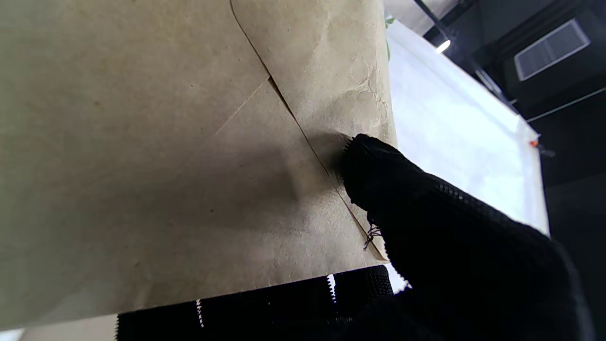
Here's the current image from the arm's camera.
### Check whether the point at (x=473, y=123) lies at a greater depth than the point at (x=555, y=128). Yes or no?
no

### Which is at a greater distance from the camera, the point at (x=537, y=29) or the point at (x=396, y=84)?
point at (x=537, y=29)

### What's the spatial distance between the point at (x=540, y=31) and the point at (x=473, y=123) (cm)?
303

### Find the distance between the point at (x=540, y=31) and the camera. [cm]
272

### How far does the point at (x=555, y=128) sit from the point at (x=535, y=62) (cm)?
80

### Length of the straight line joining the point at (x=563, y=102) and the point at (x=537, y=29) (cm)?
94

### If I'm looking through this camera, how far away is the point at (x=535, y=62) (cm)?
270

